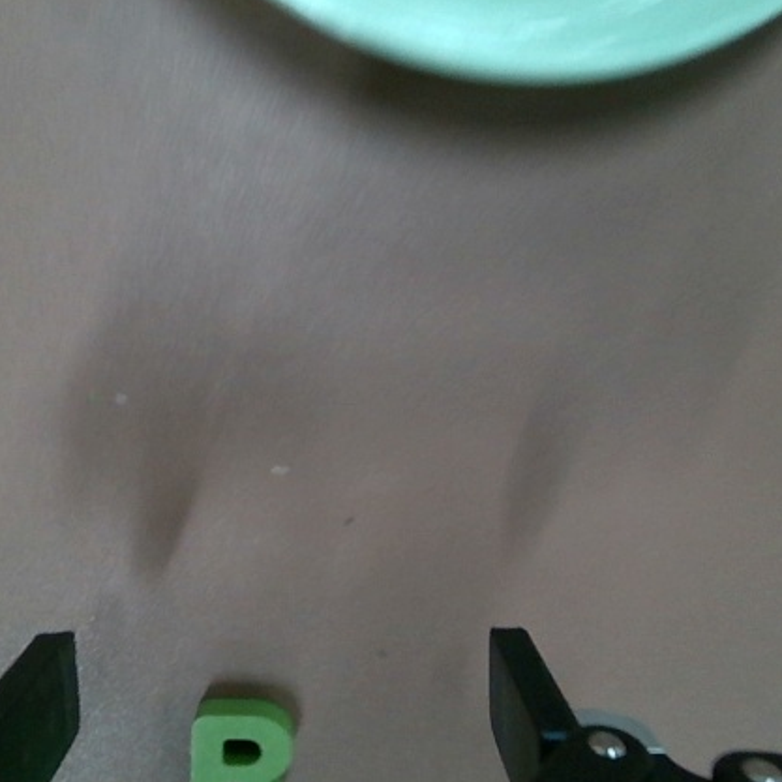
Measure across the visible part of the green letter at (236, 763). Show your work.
Actual size ≈ 2.4 cm
Edges: (191, 763), (288, 765)
Size in pixels = √((288 − 191)² + (765 − 763)²) = 97 px
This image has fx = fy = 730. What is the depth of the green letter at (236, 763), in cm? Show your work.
Distance from the camera = focal length × actual size ÷ size in pixels = 730 × 2.4 ÷ 97 = 18.1 cm
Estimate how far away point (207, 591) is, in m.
0.183
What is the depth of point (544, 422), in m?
0.183
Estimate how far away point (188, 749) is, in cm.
18.7
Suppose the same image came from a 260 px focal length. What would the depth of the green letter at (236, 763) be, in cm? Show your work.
Distance from the camera = focal length × actual size ÷ size in pixels = 260 × 2.4 ÷ 97 = 6.4 cm
